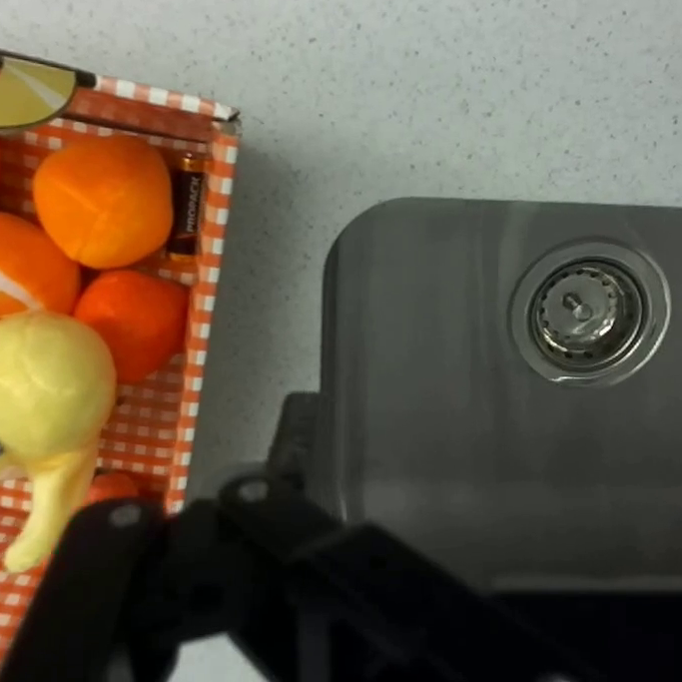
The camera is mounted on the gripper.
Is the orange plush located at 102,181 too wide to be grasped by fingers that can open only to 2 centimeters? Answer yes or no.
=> yes
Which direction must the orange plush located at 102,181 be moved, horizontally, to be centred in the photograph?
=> right
